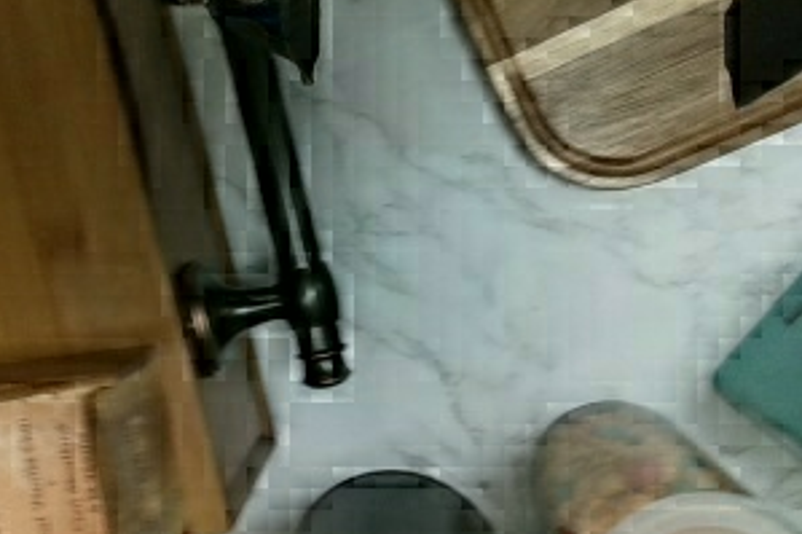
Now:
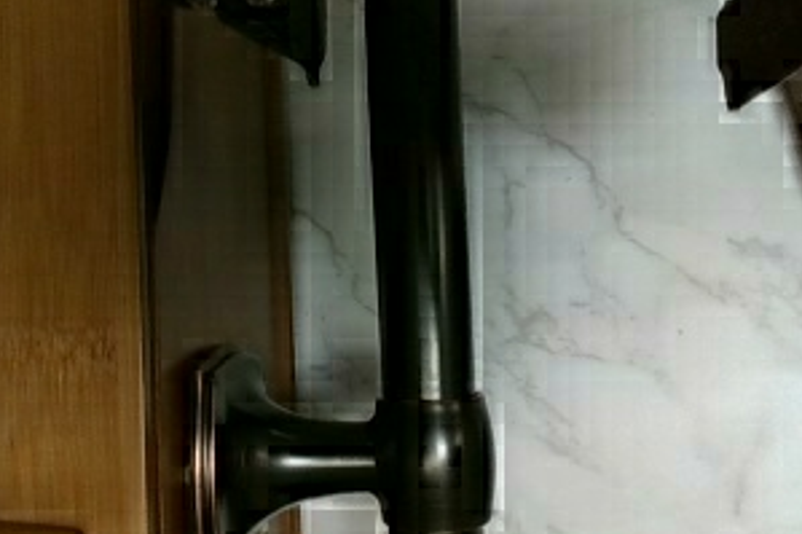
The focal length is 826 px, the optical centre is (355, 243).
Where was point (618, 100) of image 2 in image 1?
[390, 85]
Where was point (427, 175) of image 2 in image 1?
[280, 159]
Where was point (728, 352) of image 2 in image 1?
[472, 217]
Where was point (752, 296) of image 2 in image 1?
[480, 184]
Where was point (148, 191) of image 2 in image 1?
[150, 195]
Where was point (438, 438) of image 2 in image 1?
[308, 286]
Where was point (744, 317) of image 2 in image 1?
[477, 197]
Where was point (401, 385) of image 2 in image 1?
[286, 264]
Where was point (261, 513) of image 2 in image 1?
[229, 336]
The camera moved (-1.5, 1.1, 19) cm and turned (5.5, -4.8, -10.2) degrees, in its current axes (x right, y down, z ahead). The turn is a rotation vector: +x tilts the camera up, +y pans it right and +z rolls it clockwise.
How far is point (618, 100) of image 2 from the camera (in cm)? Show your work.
Same point in image 1: (390, 85)
Lens distortion: small
Corrected for the turn = (390, 85) rotated by (-5.5, 4.8, 10.2) degrees = (479, 179)
Disparity in x = 479 − 618 = -139 px
Pixels from centre = 479 − 355 = 124 px
Depth = (focal length × move right − pixels from centre × move ahead) ÷ disparity = (826 × (-1.5) − 124 × 19) ÷ (-139) = (-1239 − 2356) ÷ (-139) = -3595 ÷ (-139) = 25.9 cm
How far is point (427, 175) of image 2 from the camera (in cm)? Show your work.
Same point in image 1: (280, 159)
Lens distortion: small
Corrected for the turn = (280, 159) rotated by (-5.5, 4.8, 10.2) degrees = (358, 233)
Disparity in x = 358 − 427 = -69 px
Pixels from centre = 358 − 355 = 3 px
Depth = (focal length × move right − pixels from centre × move ahead) ÷ disparity = (826 × (-1.5) − 3 × 19) ÷ (-69) = (-1239 − 57) ÷ (-69) = -1296 ÷ (-69) = 18.8 cm
